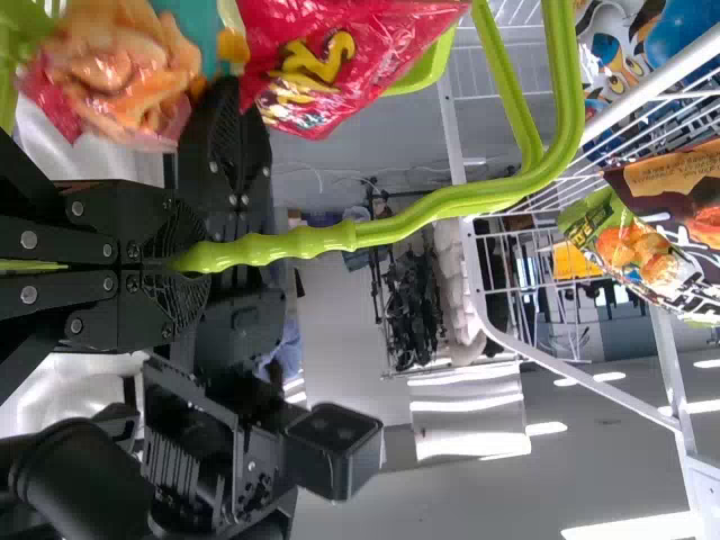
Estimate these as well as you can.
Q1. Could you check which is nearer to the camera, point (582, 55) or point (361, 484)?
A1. point (361, 484)

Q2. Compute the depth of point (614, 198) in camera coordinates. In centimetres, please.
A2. 47.1 cm

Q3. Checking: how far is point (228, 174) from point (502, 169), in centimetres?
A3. 314.9 cm

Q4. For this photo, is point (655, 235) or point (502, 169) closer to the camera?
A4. point (655, 235)

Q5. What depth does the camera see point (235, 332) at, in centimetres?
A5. 26.4 cm

